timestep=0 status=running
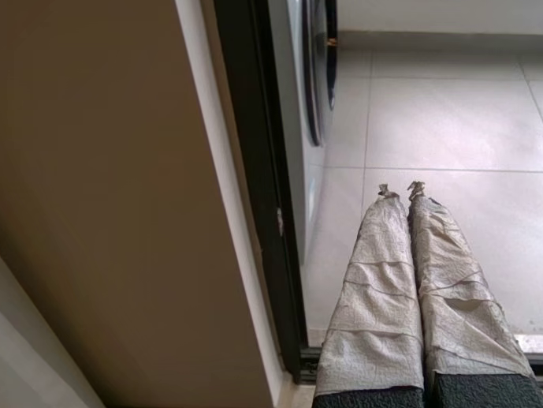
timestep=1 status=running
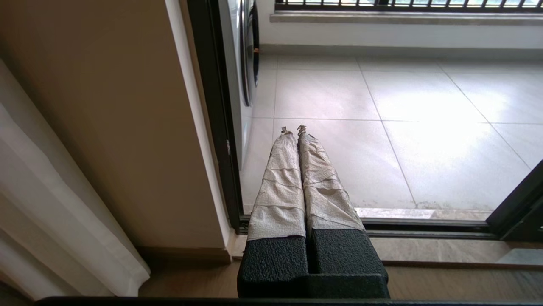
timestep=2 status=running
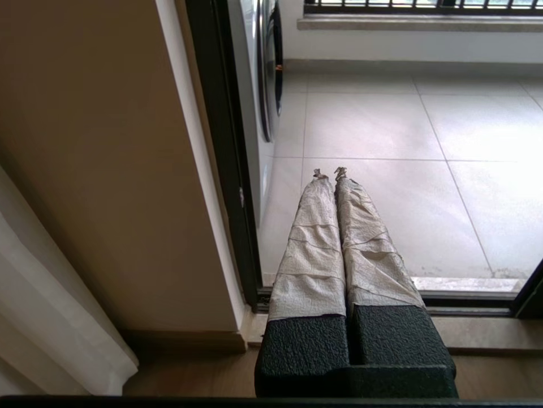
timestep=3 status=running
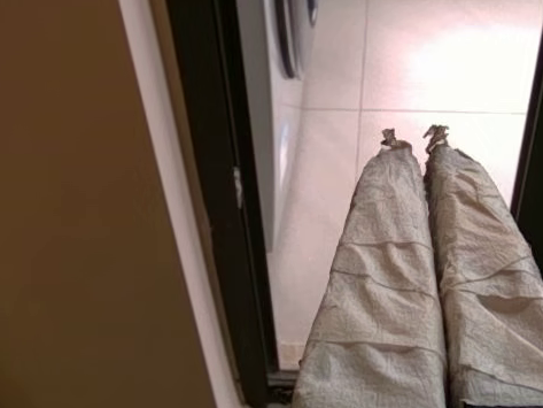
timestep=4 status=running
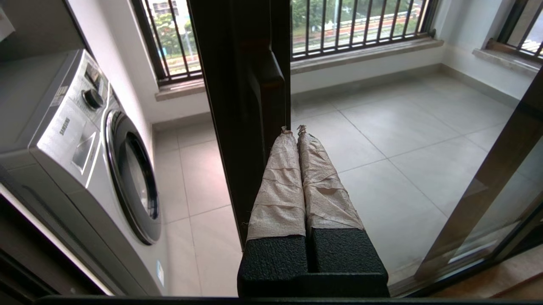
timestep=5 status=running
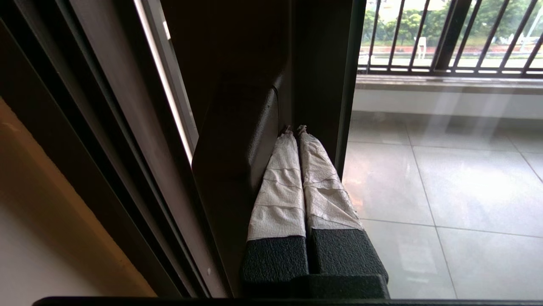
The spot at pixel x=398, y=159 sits 174.9cm from the camera.
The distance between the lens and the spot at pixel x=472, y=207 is 147.4cm.
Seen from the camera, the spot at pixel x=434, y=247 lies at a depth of 133.8cm.
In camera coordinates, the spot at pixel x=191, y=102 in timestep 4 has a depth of 210.3cm.
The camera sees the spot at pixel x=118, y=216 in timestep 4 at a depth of 75.8cm.
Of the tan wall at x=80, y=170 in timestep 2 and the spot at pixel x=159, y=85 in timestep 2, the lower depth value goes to the spot at pixel x=159, y=85 in timestep 2.
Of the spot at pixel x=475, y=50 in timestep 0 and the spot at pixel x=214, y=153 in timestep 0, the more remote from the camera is the spot at pixel x=475, y=50 in timestep 0.
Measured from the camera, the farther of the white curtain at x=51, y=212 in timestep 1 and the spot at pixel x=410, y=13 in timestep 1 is the spot at pixel x=410, y=13 in timestep 1.
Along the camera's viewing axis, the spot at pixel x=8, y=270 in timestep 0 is 98.1cm out.
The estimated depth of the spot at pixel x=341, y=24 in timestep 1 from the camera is 213.0cm.
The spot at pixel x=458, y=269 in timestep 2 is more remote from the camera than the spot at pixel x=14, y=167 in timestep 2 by 47.7cm.
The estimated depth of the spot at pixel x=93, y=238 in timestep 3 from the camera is 82.7cm.
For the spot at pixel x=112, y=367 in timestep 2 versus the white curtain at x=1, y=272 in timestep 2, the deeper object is the spot at pixel x=112, y=367 in timestep 2.
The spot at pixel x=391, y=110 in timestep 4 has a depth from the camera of 227.2cm.
